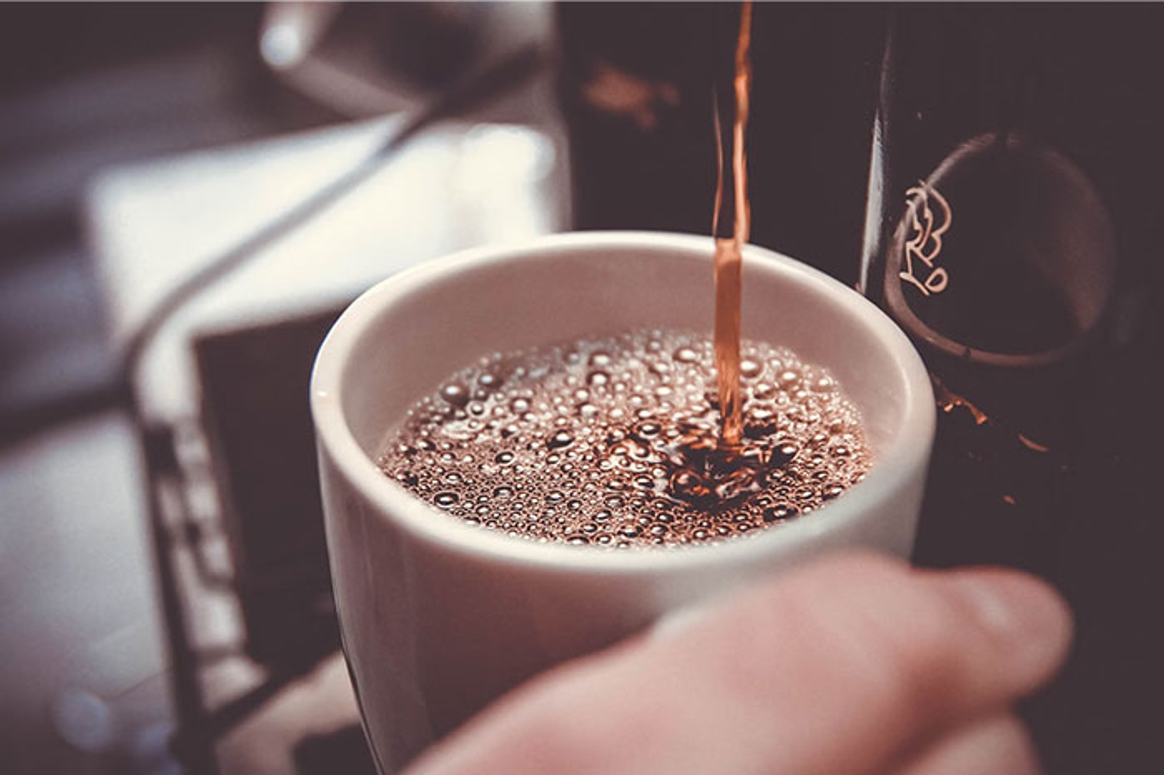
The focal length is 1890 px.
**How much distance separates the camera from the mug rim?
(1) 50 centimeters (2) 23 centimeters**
(2)

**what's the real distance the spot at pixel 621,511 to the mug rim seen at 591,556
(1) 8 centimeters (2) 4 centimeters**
(2)

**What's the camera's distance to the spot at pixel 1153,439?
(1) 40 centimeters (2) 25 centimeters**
(2)

